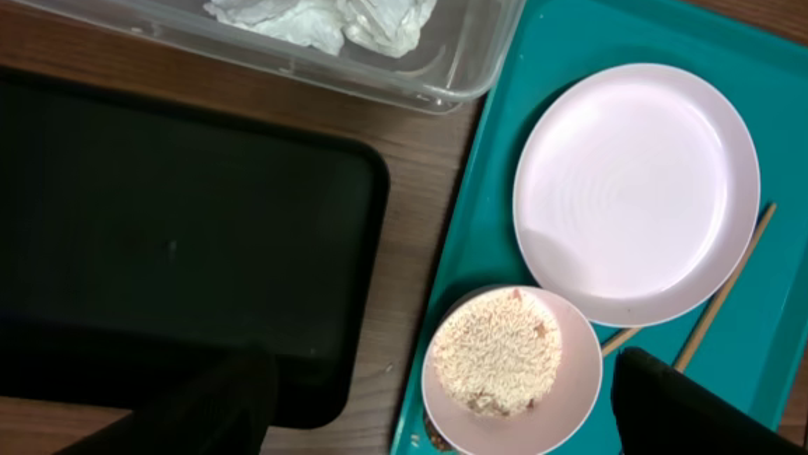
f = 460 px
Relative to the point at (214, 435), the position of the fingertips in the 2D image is higher.
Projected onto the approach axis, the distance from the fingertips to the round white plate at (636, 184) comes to 23.7 cm.
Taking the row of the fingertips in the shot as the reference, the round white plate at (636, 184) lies above it.
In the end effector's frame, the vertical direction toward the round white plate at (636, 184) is down.
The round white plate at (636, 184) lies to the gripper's right.
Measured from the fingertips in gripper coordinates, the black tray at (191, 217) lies 16.7 cm left, 6.6 cm down and 19.1 cm forward.
